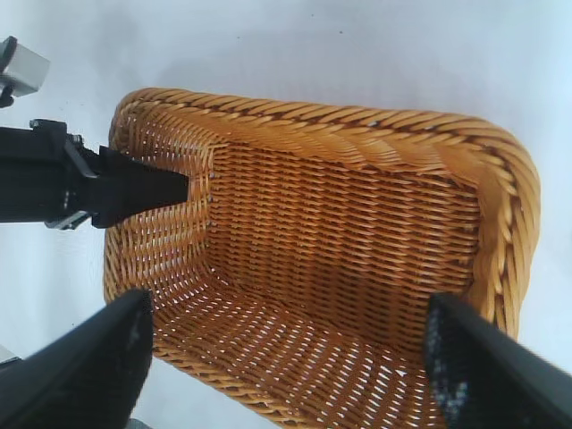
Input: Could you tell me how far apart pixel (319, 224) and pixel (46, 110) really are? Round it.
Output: Looks like 0.35 m.
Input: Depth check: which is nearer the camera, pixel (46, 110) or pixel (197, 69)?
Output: Pixel (197, 69) is nearer.
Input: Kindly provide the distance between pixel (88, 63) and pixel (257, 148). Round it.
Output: I get 0.23 m.
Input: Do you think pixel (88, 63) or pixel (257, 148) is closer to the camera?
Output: Looks like pixel (257, 148).
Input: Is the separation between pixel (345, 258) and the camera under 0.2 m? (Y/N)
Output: N
